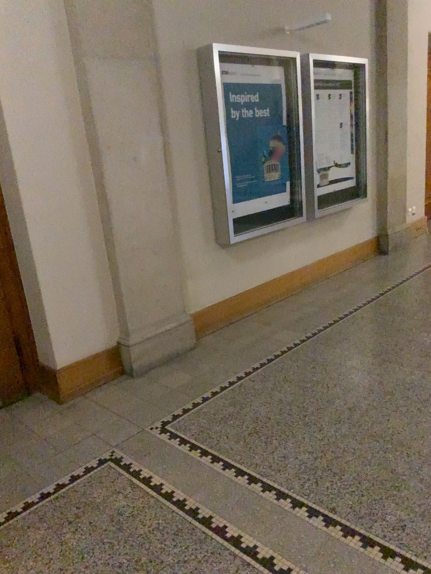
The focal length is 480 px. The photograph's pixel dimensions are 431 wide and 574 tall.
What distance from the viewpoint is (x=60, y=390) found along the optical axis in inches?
119

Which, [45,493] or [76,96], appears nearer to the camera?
[45,493]

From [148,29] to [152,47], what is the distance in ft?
0.36

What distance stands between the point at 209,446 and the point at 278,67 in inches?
127

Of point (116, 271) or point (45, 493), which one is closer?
point (45, 493)

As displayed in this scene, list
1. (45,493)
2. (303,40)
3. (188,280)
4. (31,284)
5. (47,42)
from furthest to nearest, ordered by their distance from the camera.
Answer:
(303,40), (188,280), (31,284), (47,42), (45,493)

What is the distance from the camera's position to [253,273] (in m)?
4.38

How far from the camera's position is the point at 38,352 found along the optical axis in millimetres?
3094

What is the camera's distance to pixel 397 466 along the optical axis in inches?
85.4

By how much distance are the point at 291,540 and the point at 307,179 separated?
344 centimetres

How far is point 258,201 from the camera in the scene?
4164mm

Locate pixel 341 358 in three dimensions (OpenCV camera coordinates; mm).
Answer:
(870, 537, 3266)

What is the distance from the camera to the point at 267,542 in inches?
72.1

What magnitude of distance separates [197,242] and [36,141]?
1.49 metres

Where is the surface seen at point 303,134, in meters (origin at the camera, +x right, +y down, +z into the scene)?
(0.82, -1.36, 4.42)

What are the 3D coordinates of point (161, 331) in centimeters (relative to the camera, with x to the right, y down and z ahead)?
(-39, 38, 348)

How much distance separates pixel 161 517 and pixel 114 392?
1.23 meters

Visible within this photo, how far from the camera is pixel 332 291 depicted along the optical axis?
470 cm

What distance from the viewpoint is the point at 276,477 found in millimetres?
2178

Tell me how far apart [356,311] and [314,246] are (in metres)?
1.06

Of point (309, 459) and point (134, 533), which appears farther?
point (309, 459)

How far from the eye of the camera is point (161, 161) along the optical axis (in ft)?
10.9

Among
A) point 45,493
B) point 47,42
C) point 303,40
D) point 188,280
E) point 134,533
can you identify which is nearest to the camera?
point 134,533
